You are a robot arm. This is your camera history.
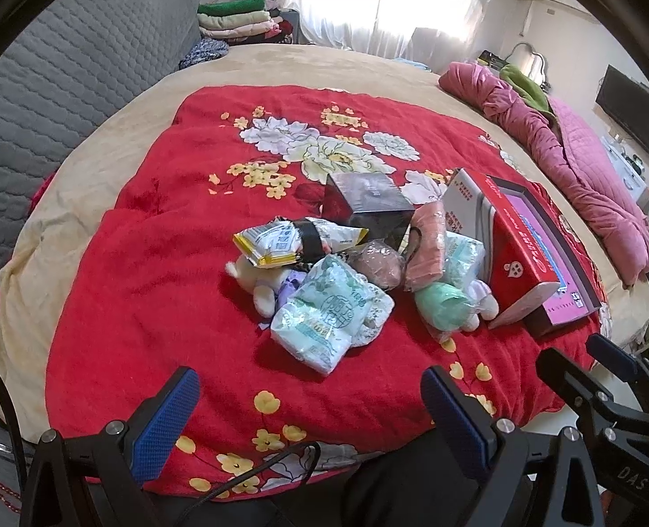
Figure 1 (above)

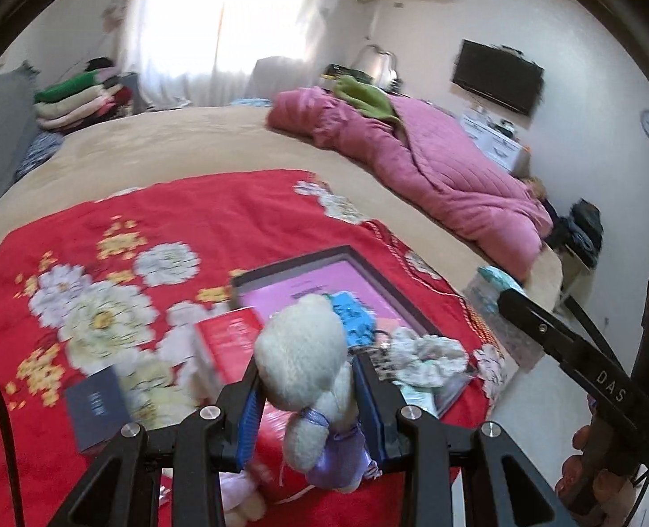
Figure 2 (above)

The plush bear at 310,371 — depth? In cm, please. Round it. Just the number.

9

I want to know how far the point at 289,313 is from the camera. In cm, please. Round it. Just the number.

11

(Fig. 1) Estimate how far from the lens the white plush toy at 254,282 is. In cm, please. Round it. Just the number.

23

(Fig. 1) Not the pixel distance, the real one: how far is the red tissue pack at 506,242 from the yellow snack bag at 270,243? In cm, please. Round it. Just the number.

24

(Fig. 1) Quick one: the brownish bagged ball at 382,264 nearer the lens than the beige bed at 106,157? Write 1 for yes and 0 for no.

1

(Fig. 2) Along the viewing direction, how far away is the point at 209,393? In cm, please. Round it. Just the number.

25

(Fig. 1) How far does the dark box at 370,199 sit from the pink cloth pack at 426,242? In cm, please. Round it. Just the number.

7

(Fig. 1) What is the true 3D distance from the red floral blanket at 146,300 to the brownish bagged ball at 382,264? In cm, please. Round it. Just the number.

23

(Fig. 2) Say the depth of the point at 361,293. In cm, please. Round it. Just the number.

44

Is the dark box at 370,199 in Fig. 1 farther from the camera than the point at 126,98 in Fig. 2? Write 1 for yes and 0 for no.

0

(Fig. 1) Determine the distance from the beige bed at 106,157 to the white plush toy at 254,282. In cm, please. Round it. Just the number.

43

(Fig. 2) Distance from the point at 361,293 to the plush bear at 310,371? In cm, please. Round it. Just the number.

35

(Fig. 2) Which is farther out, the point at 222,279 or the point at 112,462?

point at 222,279

